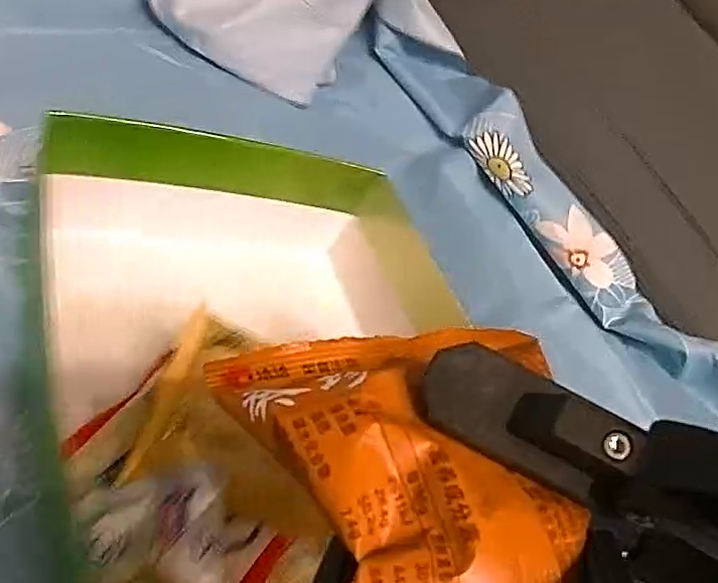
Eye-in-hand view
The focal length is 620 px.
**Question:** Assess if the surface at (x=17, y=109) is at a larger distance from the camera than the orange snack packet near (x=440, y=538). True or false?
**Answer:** True

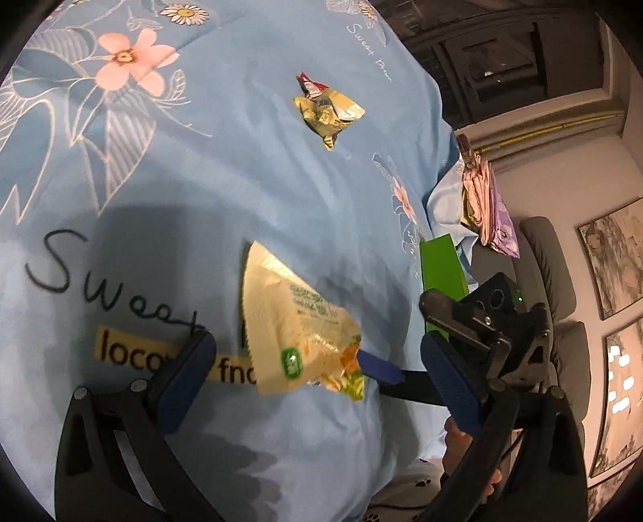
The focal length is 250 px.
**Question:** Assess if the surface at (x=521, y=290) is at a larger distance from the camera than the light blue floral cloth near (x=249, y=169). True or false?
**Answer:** True

